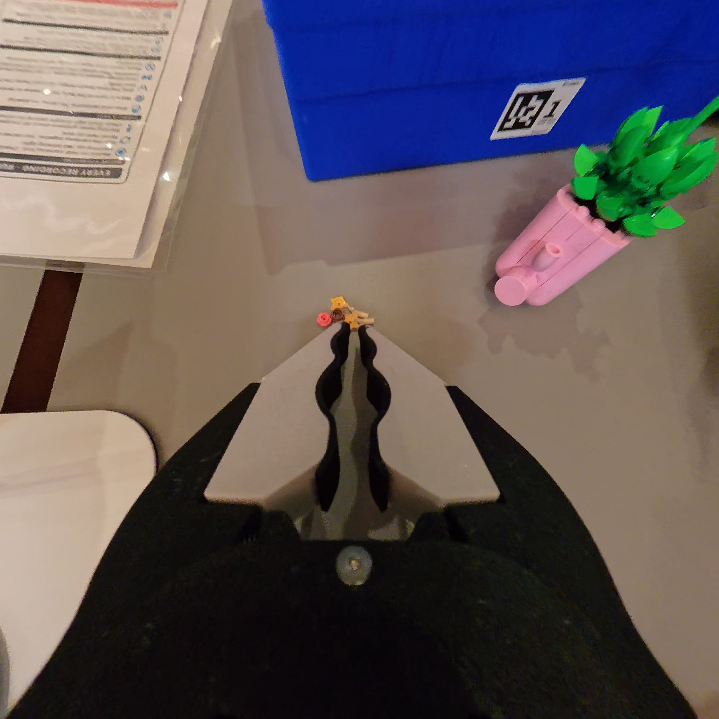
I want the one farther from the camera, pixel <261, 416> or pixel <606, 412>. Format: JSON
Answer:
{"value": "pixel <606, 412>"}
Distance of pixel <399, 63> from the lens, in inches? Format: JSON
Answer:
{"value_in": 5.2}
Quick one: depth of pixel <551, 291>, in inches? Format: JSON
Answer:
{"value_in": 5.9}
Depth to pixel <414, 129>, please. (Unit: inches) Format: JSON
Answer:
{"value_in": 6.6}
What's the distance between pixel <606, 412> and pixel <414, 129>, in inches? Format: JSON
Answer:
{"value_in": 7.3}
What's the camera's distance to pixel <103, 417>, in inches? Format: JSON
Answer:
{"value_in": 5.6}
